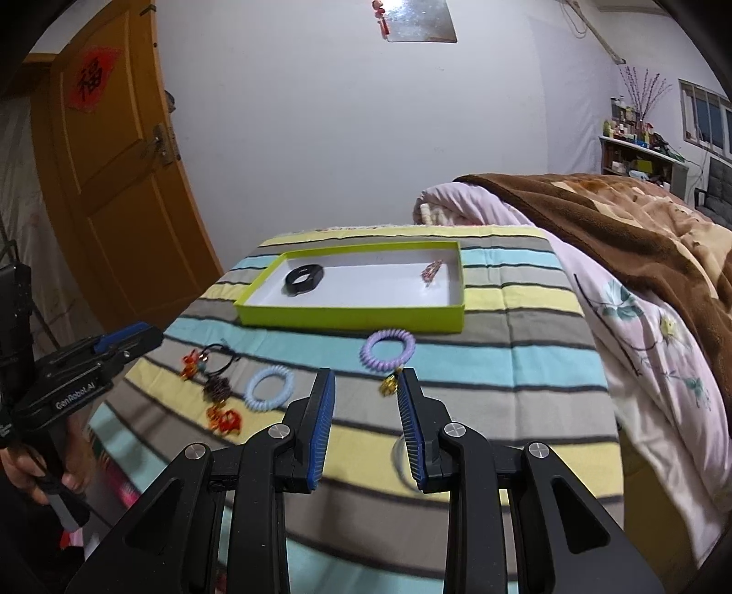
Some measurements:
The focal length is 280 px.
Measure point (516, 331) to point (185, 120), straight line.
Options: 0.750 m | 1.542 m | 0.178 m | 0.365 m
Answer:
1.542 m
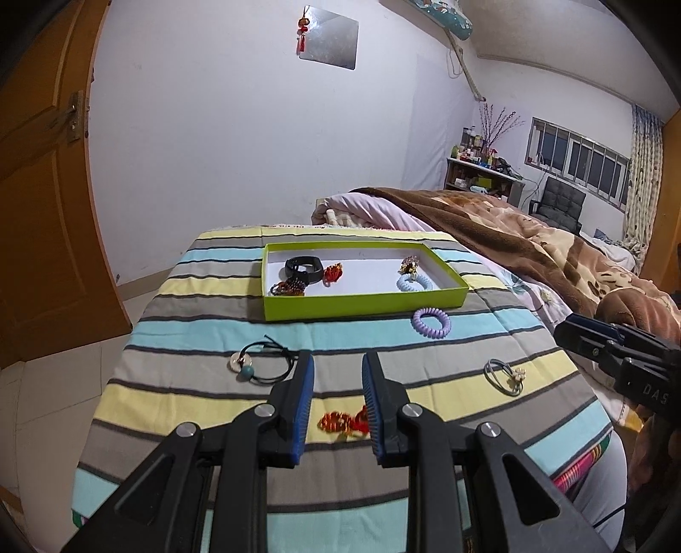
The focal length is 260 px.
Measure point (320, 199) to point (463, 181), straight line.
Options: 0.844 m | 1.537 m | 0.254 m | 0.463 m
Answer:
1.537 m
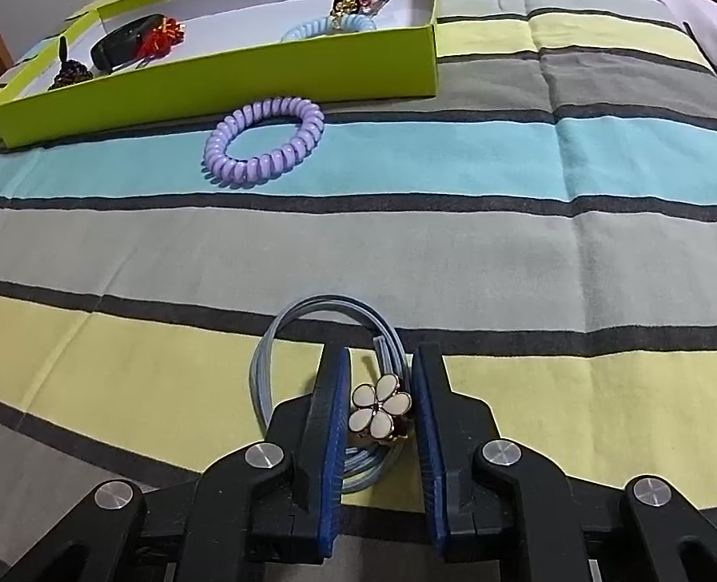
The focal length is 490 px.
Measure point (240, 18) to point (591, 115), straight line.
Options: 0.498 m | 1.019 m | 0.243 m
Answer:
0.243 m
